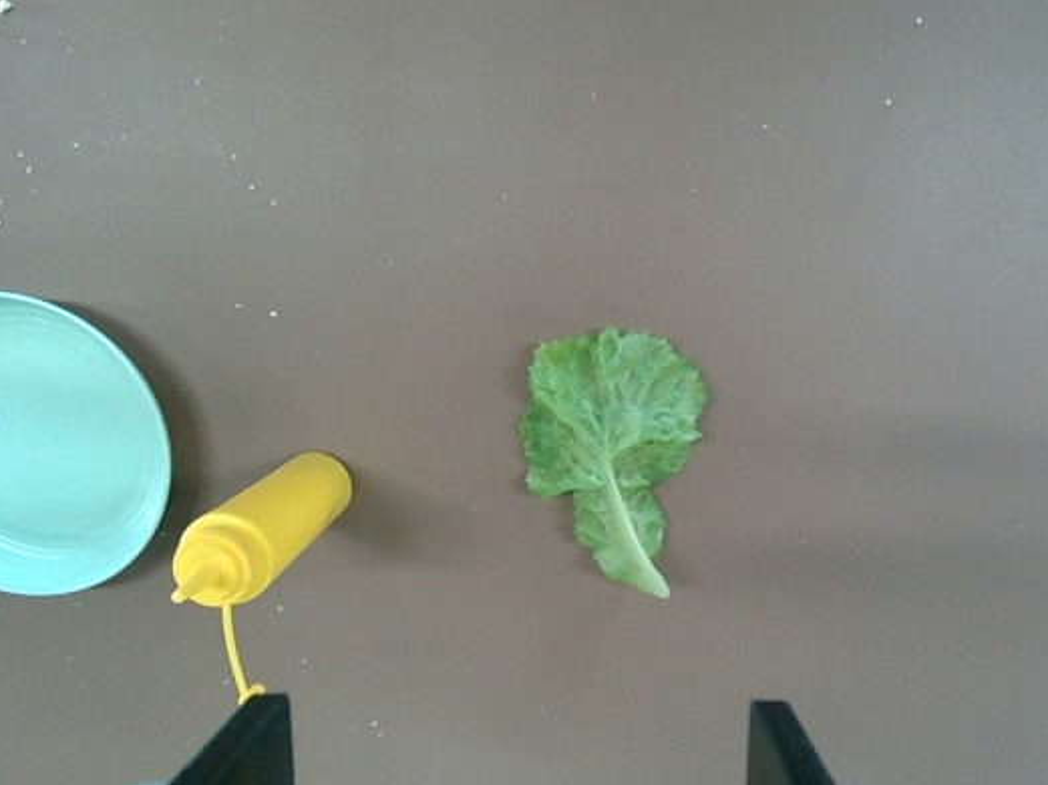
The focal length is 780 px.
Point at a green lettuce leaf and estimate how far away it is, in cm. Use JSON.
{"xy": [610, 419], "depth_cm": 48.2}
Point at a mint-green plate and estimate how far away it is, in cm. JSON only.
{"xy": [47, 429], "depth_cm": 51.0}
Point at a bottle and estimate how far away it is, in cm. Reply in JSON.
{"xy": [240, 546], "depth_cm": 37.1}
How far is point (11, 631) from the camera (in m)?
0.549
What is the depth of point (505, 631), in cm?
53.9
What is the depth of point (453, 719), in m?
0.556
